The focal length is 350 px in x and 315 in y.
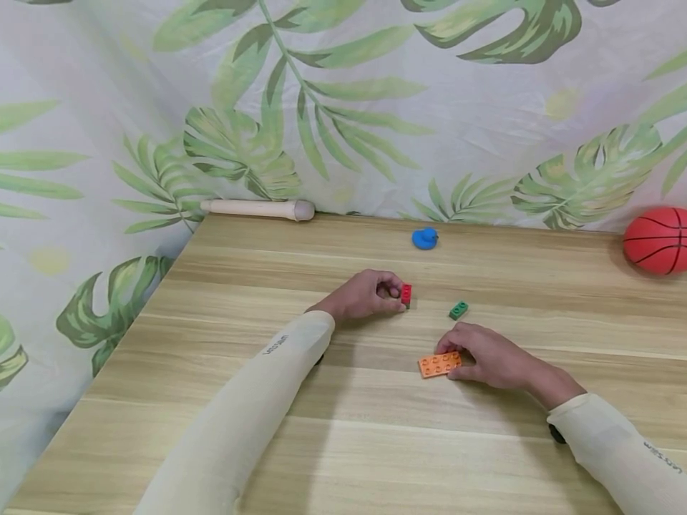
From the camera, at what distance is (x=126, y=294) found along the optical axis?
2.188ft

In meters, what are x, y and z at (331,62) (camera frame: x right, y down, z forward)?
(-0.014, -0.283, 0.462)

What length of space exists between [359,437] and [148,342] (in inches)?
14.75

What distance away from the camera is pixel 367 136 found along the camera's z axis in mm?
585

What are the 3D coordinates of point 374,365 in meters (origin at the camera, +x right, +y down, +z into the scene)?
(0.047, 0.183, 0.525)

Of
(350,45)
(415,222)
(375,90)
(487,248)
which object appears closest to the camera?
(350,45)

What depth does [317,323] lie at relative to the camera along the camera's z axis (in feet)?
1.528

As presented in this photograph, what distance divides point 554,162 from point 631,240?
9.10 inches

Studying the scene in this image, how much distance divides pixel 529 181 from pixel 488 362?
14.53 inches

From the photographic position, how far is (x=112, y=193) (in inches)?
24.76

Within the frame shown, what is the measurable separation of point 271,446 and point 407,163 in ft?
1.707

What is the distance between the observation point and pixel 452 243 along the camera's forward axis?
67.2 cm

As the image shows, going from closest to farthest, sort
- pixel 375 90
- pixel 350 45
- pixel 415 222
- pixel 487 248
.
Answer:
pixel 350 45 → pixel 375 90 → pixel 487 248 → pixel 415 222

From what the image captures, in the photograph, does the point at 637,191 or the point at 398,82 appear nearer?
the point at 398,82

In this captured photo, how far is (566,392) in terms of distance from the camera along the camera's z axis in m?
0.368

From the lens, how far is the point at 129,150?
0.643m

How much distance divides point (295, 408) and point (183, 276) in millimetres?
346

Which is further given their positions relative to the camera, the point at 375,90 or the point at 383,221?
the point at 383,221

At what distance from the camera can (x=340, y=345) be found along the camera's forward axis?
0.557 metres

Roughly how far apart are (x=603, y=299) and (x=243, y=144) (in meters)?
0.678

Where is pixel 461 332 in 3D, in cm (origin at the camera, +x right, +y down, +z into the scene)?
(16.9, 12.1, 48.1)

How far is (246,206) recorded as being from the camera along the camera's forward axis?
2.471 ft

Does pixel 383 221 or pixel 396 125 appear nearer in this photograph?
pixel 396 125
